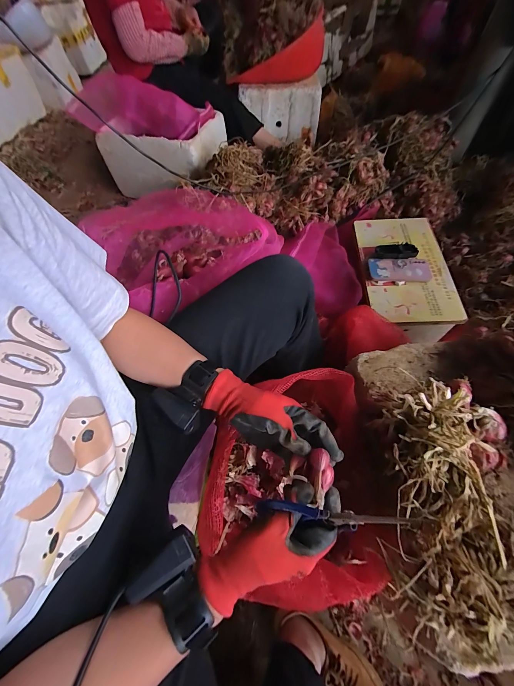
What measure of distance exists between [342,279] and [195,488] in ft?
2.08

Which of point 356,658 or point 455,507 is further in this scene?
point 356,658

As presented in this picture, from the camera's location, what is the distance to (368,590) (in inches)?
13.09

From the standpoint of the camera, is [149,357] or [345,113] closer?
[149,357]

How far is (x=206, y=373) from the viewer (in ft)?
1.15

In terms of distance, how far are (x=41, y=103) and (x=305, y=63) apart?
5.428 feet

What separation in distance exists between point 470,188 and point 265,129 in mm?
968

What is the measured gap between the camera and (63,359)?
220 millimetres

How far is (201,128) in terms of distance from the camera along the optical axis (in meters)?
1.10

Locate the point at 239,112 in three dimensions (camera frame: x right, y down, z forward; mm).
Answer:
(-85, -1091, 1265)

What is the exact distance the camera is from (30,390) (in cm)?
19.7

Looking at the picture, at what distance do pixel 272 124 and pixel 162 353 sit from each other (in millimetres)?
1491

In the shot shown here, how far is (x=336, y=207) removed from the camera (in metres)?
0.95

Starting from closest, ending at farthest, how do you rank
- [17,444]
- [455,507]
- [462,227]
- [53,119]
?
[17,444], [455,507], [462,227], [53,119]

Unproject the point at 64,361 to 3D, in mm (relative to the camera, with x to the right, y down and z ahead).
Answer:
(-159, 15, 220)

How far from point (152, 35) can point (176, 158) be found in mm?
492

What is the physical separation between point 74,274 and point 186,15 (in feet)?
5.46

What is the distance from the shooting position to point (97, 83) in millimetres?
1112

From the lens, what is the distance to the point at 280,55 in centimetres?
112.8

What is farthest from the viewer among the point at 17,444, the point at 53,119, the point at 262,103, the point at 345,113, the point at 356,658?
the point at 53,119

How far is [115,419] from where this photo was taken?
29.0 centimetres

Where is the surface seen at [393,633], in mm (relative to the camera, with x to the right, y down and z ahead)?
(297, 634, 582)

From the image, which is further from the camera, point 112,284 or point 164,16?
point 164,16
